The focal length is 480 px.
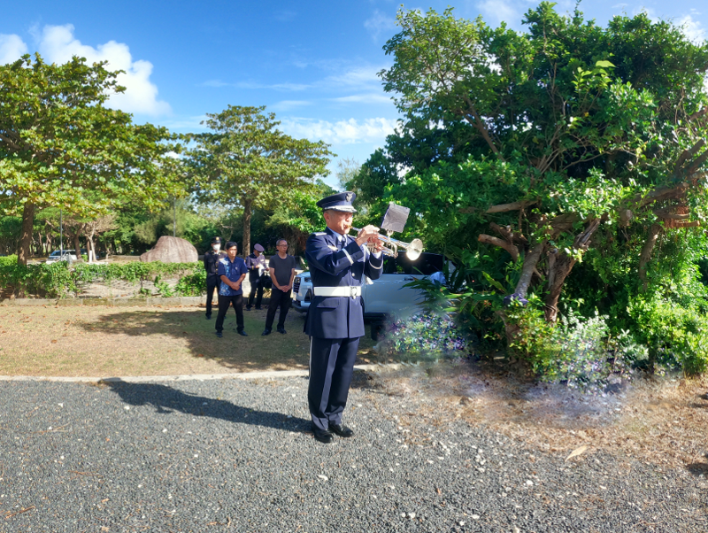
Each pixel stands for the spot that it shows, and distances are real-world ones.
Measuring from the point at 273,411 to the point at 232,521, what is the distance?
6.07 feet

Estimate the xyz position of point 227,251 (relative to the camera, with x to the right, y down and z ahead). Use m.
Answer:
(-2.40, -0.28, 9.11)

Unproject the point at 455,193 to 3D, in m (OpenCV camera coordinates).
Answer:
(1.18, -0.85, 5.63)

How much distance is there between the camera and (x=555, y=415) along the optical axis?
15.5ft

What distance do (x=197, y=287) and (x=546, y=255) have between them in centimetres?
1024

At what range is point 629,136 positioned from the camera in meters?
5.88

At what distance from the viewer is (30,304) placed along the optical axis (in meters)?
12.8

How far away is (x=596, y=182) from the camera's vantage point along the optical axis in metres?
5.47

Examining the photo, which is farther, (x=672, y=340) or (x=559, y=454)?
(x=672, y=340)

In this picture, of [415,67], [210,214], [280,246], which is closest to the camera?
[415,67]

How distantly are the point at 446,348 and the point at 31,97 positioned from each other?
11.8 meters

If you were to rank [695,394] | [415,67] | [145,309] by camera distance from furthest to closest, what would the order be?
[145,309], [415,67], [695,394]

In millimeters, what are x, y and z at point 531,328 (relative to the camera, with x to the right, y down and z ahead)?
(2009, 706, 5453)

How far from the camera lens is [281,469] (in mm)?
3570

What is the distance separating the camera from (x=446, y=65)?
643 cm

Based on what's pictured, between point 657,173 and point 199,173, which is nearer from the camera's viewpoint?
point 657,173

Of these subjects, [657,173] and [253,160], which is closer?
[657,173]

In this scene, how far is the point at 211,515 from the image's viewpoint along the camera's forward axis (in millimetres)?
2973

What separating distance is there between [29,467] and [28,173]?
9.96 meters

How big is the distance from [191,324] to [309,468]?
724 centimetres

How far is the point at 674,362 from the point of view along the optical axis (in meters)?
5.81

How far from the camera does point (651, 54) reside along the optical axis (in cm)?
636

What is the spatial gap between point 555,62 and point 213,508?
6.56 m
